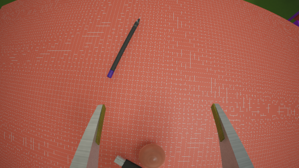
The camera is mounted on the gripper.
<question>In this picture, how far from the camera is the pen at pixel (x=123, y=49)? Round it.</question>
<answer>From the viewpoint of this photo, the pen at pixel (x=123, y=49) is 24 centimeters away.</answer>
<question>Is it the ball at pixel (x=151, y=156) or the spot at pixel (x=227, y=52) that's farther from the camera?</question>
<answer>Out of the ball at pixel (x=151, y=156) and the spot at pixel (x=227, y=52), the one further from the camera is the spot at pixel (x=227, y=52).</answer>
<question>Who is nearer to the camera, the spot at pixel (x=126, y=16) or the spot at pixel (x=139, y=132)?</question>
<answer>Between the spot at pixel (x=126, y=16) and the spot at pixel (x=139, y=132), the one more in the foreground is the spot at pixel (x=139, y=132).</answer>
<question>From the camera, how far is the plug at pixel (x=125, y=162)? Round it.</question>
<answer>Looking through the camera, the plug at pixel (x=125, y=162) is about 20 centimeters away.</answer>
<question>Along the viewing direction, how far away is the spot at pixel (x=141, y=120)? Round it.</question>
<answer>The camera is separated from the spot at pixel (x=141, y=120) by 23 centimeters.</answer>
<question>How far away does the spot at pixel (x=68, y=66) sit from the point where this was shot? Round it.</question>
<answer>The depth of the spot at pixel (x=68, y=66) is 24 centimeters.</answer>
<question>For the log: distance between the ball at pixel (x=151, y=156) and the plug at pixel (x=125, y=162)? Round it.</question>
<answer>The direct distance between the ball at pixel (x=151, y=156) and the plug at pixel (x=125, y=162) works out to 5 centimeters.</answer>
